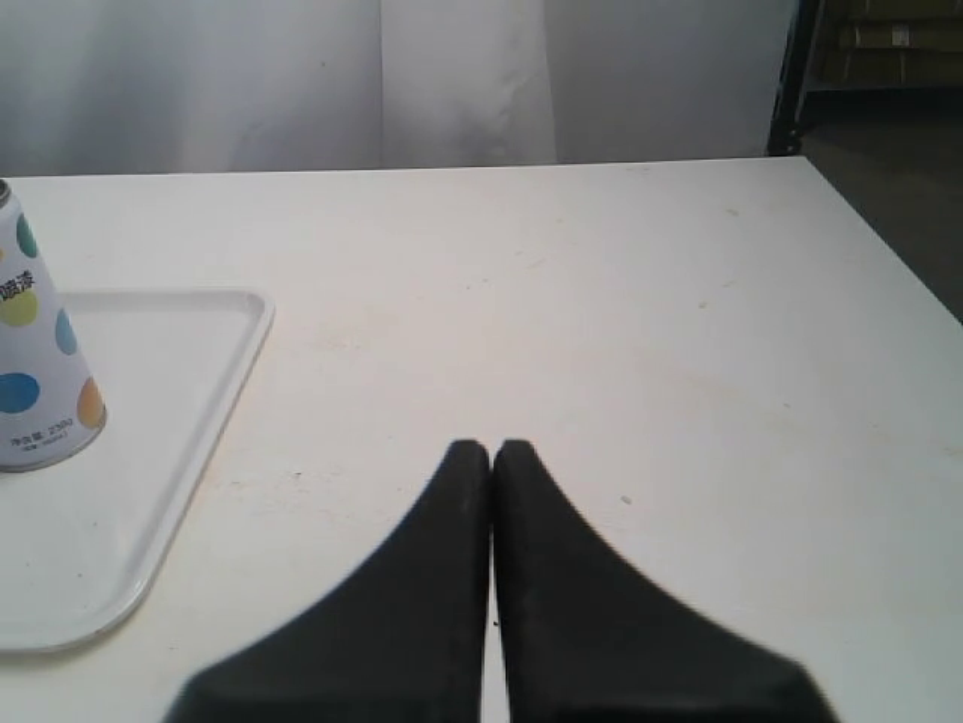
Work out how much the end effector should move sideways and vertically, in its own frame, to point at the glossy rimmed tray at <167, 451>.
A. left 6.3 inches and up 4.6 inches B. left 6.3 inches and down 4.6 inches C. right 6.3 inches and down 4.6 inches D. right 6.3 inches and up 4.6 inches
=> B. left 6.3 inches and down 4.6 inches
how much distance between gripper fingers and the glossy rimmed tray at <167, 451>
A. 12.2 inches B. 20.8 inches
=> A. 12.2 inches
